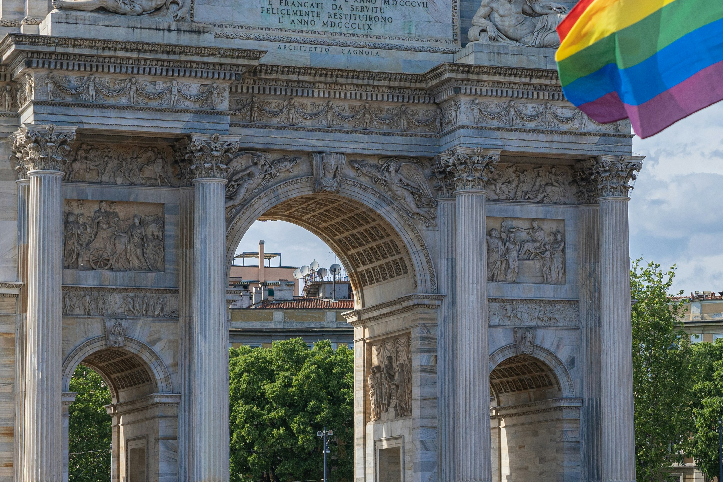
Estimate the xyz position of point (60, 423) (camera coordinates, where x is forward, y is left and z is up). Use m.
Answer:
(48.02, 7.09, -4.32)

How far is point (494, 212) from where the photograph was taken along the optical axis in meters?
52.4

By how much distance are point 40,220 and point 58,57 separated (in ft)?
12.5

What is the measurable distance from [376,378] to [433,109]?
782cm

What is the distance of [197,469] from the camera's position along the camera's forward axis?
48.6 m

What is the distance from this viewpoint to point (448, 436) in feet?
166

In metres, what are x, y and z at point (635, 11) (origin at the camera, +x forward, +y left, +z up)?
(15.11, -2.06, 1.72)

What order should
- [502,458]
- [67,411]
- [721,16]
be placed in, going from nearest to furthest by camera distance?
[721,16] → [67,411] → [502,458]

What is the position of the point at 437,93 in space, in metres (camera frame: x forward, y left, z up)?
(51.30, -1.94, 3.75)

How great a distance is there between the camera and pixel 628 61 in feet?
50.6

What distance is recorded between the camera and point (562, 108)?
51397 mm

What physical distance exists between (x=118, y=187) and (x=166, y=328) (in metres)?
3.66

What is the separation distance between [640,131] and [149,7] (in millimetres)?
34473

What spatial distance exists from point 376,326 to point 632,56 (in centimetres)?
3965

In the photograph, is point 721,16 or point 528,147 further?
point 528,147

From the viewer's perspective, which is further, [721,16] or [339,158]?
[339,158]

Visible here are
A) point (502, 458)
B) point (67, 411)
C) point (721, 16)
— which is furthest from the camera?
point (502, 458)

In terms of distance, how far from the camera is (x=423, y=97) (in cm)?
5157

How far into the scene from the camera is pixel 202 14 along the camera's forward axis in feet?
165

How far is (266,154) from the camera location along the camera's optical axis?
50.7 metres

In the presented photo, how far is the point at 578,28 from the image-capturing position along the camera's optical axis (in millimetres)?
15899

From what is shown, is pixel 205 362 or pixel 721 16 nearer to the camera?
pixel 721 16

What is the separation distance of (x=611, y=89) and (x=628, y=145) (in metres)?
36.6
